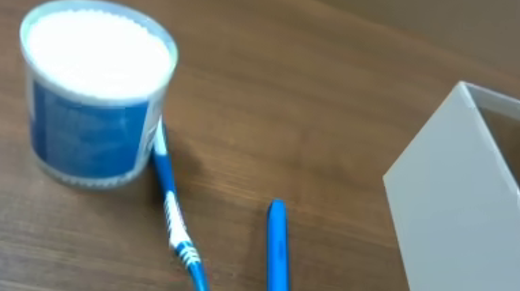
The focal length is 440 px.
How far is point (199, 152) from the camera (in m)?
0.32
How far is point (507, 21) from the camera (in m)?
0.58
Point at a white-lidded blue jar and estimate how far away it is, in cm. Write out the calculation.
Pixel: (100, 50)
Opposite edges: (99, 0), (99, 186)
Size in pixels = 186 − 0 = 186 px
True size ≈ 10.8 cm
Depth = focal length × true size / size in pixels = 440 × 10.8 / 186 = 25.5 cm
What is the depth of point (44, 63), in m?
0.21
